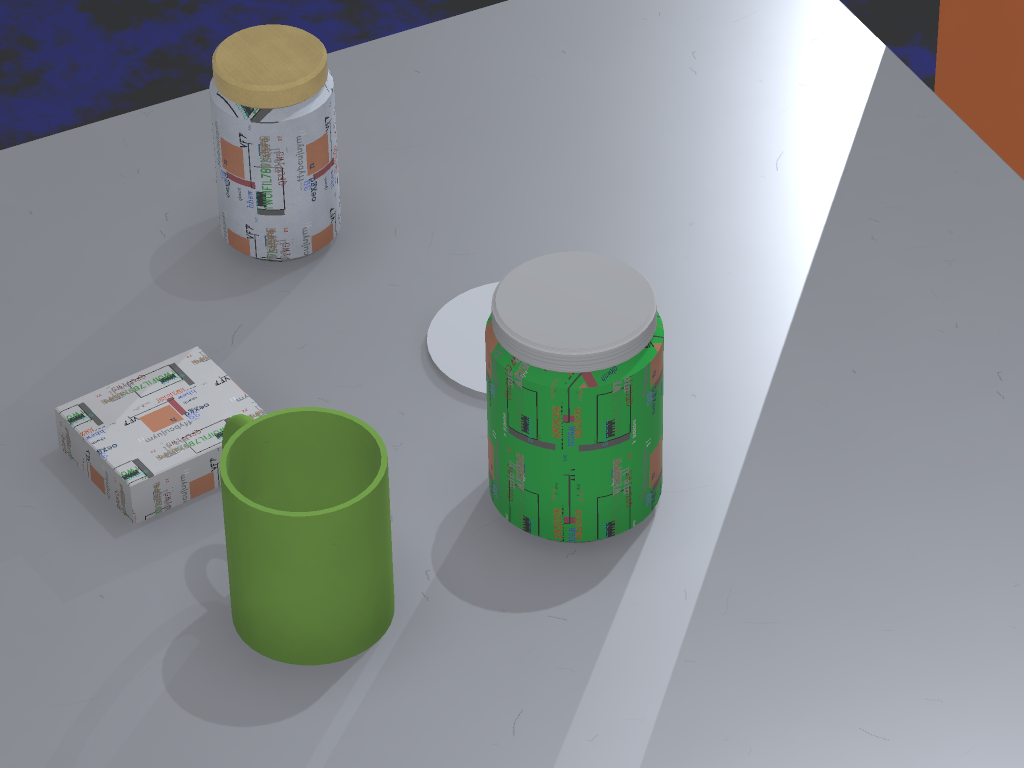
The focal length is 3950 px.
What's the distance from my viewpoint to the spot at column 340, row 518? I need it in meters. Reply in plain English.
Answer: The camera's distance to the spot at column 340, row 518 comes out to 1.84 m.
Given the jar at column 275, row 143 and the spot at column 160, row 96, return the one farther from the camera. Reply in plain English.
Answer: Of the jar at column 275, row 143 and the spot at column 160, row 96, the camera is farther from the spot at column 160, row 96.
Which of the two, the box at column 154, row 433 or the spot at column 943, row 64, is further from the camera? Reply in plain English.
Answer: Checking the box at column 154, row 433 against the spot at column 943, row 64, the farther from the camera turns out to be the spot at column 943, row 64.
Measure the mug at column 312, row 558 to the jar at column 275, row 143, straight line. I need it in meters. Reply in plain English.
Answer: The vector from the mug at column 312, row 558 to the jar at column 275, row 143 has a length of 0.31 m.
Tell me which of the mug at column 312, row 558 and the spot at column 203, row 71 sits nearer to the lens. Reply in plain English.
Answer: Of the mug at column 312, row 558 and the spot at column 203, row 71, the lower depth value goes to the mug at column 312, row 558.
